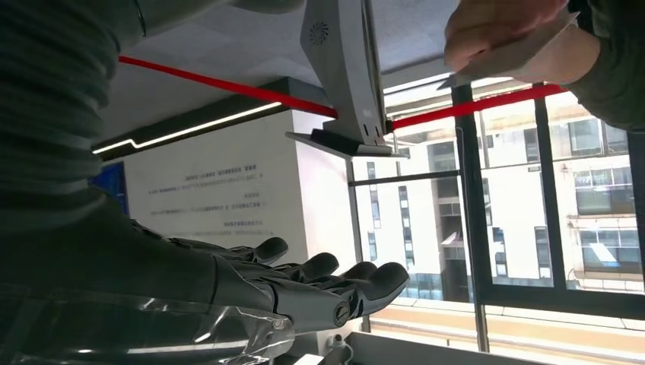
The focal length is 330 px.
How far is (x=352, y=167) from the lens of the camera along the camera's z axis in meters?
4.025

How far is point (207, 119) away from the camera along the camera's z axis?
12.085 ft

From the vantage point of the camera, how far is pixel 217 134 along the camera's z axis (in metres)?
3.634

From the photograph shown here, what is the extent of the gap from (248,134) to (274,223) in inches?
38.19

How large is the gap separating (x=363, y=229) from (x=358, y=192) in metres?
0.457

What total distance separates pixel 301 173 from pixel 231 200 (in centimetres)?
89.9

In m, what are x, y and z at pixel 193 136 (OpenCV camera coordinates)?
(-1.493, -0.589, 3.809)

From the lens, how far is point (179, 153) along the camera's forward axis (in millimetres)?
3919

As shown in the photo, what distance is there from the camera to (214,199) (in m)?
3.684

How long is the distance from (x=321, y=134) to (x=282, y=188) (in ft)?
6.701

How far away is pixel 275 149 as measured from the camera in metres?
3.286

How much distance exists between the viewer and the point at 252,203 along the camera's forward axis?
3431 millimetres

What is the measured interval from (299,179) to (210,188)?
1.168 metres

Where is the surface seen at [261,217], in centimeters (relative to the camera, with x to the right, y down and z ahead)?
(-62.4, 32.0, 339.0)

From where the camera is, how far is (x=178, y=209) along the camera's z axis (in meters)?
3.956

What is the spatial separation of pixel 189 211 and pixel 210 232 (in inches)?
15.63

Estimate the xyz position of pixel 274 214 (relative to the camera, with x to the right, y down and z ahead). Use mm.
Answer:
(-472, 274, 3317)

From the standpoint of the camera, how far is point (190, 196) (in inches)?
151.58
